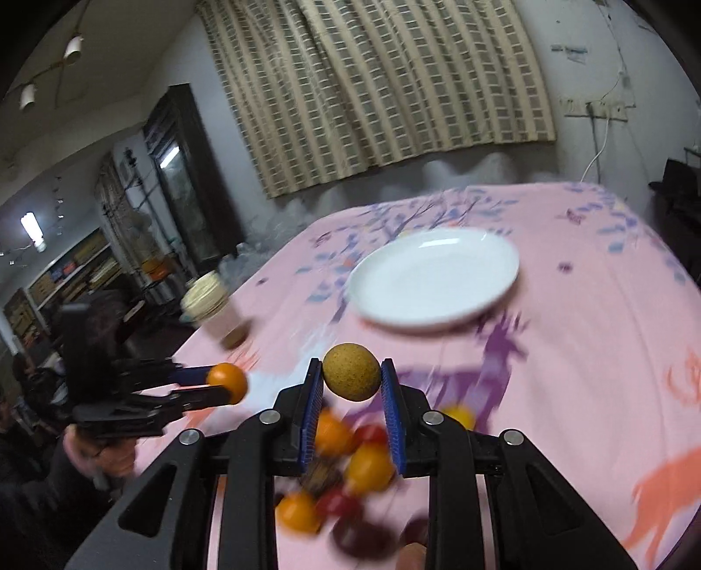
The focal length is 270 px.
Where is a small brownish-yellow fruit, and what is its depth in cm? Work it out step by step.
Location: (352, 372)
Edges: (349, 343), (353, 401)
Apparent size = √((353 - 349)² + (401 - 343)²) = 58 px
Real size ≈ 2.7 cm
Distance = focal length × real size / apparent size = 270 × 2.7 / 58 = 12.6 cm
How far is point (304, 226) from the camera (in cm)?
150.1
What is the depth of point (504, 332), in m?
0.263
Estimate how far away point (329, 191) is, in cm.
129.7
